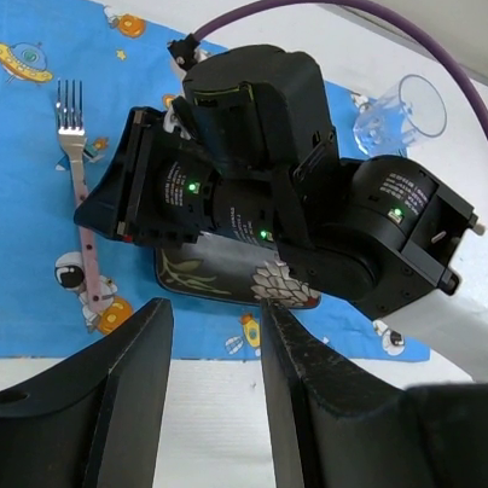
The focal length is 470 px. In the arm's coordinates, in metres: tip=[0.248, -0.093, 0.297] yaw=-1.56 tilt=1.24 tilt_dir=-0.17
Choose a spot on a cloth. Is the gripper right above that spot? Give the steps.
Cloth: pixel (1, 295)
Going straight down, the gripper lands at: (62, 365)
Gap right in the image ~ -0.053 m
Gap up in the image ~ 0.054 m
Image right, in the arm's axes = (cos(yaw), sin(yaw)) = (cos(-1.56), sin(-1.56)) = (0.011, -1.000)
Image up, in the arm's axes = (-sin(yaw), cos(yaw)) = (1.000, 0.011)
Move = gap right * image right + gap up * image up = -0.053 * (0.011, -1.000) + 0.054 * (1.000, 0.011) = (0.053, 0.054) m
Target = tip + move = (0.248, -0.093) + (0.053, 0.054) = (0.301, -0.039) m
Distance to move = sqrt(0.053**2 + 0.054**2) = 0.076 m
Lined up (within 0.02 m)? 0.076 >= 0.02, so no
